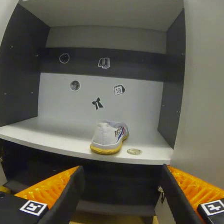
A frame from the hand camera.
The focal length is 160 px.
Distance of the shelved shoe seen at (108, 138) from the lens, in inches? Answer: 12.8 in.
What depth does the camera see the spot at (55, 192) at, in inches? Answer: 3.9 in.
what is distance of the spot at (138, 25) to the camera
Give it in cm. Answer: 49.7 cm.
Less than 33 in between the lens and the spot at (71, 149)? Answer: Yes.
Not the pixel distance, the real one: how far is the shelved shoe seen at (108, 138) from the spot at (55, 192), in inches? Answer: 9.1 in.
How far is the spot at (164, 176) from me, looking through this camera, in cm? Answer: 13.1 cm.
